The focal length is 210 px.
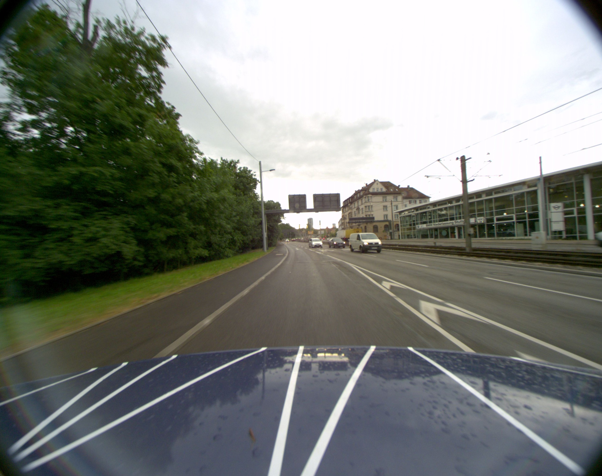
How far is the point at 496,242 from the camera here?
2655 centimetres

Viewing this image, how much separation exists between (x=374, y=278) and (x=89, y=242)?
36.9ft

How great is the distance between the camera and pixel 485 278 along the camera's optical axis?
301 inches

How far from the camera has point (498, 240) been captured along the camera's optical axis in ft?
96.5

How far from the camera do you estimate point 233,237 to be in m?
21.2

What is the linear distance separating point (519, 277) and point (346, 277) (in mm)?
6148

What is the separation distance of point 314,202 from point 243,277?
24.3 metres

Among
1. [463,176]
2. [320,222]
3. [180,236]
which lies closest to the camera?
[180,236]

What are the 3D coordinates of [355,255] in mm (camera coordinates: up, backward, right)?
(-1247, -18075, 4583)

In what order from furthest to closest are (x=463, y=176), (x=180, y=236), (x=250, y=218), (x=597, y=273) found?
1. (x=250, y=218)
2. (x=463, y=176)
3. (x=180, y=236)
4. (x=597, y=273)

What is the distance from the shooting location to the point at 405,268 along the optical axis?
10.5 m

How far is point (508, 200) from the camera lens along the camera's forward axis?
67.4 m

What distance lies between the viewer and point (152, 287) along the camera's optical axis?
807cm

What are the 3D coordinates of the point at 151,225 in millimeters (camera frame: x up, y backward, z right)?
(847, -12102, -8632)

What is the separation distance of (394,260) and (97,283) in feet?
58.9

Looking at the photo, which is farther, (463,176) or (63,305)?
(463,176)

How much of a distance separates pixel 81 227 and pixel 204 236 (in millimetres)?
7688

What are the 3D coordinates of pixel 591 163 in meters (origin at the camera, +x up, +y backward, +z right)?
(8.79, -24.39, 33.34)

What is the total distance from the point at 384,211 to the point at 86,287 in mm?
76921

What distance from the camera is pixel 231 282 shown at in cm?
818

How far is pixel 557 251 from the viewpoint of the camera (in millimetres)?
13836

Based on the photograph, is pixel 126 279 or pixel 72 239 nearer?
pixel 72 239

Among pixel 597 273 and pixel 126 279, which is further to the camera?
pixel 126 279
